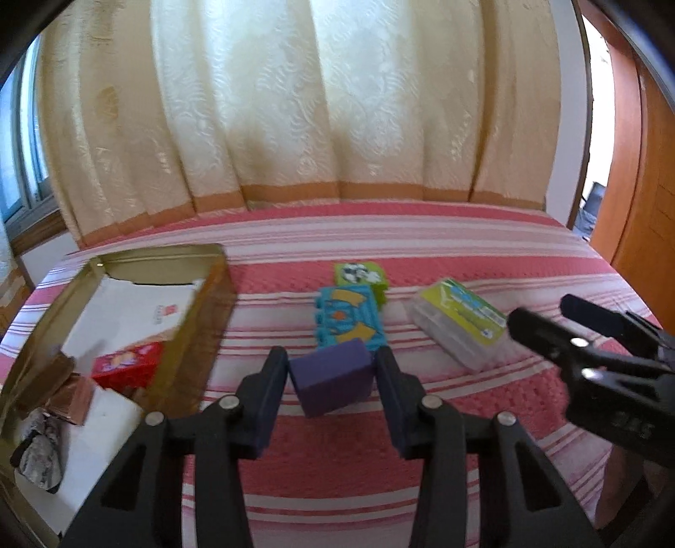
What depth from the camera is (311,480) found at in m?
0.112

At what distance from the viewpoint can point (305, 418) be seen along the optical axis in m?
0.143

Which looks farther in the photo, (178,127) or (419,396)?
(178,127)

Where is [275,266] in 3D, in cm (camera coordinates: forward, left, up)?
(27.4, 5.9, 2.4)

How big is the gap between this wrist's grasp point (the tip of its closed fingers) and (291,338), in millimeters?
71

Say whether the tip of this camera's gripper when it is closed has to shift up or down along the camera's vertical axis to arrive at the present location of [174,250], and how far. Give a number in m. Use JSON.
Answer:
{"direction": "up", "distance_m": 0.072}

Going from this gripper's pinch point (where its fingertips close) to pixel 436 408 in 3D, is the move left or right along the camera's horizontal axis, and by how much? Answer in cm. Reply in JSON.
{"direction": "right", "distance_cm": 3.5}

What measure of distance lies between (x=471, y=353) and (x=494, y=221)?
32.8cm

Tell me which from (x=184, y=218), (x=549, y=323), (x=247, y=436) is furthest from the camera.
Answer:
(x=184, y=218)

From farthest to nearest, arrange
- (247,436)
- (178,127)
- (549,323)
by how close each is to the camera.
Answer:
(178,127) > (549,323) > (247,436)

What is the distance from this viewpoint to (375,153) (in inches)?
14.75

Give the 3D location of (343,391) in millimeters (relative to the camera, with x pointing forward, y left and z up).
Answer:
(118, -6, -50)

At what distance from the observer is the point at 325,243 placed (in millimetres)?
310

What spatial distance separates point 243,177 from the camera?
1.277 feet

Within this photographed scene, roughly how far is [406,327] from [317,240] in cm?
16.5

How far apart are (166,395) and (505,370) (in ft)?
0.753

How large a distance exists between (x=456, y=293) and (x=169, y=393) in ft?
0.704

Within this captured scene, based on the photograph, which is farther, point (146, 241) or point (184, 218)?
point (184, 218)

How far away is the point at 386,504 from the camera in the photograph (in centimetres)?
9.9

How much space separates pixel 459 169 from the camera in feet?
1.306

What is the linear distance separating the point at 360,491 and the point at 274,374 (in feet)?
0.279

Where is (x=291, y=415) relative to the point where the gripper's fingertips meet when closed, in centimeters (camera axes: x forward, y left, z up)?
(1.5, 2.4, -4.4)

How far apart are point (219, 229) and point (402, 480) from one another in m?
0.378

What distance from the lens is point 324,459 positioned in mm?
123

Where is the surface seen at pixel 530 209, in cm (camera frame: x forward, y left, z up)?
(45.1, -47.4, 18.6)

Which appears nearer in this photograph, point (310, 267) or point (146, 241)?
point (310, 267)

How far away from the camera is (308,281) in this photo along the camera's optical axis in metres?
0.251
